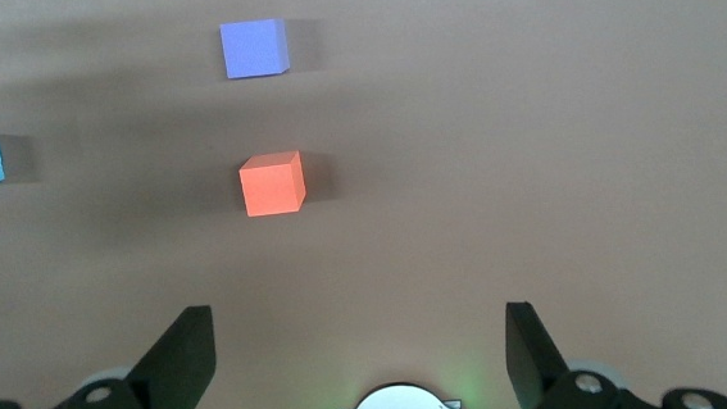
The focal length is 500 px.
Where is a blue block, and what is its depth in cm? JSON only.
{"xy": [254, 45], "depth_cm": 54.4}
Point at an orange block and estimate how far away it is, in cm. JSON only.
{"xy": [275, 190], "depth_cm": 58.5}
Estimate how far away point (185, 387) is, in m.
0.130
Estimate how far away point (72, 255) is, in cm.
66.1
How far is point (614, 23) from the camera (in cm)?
60.2
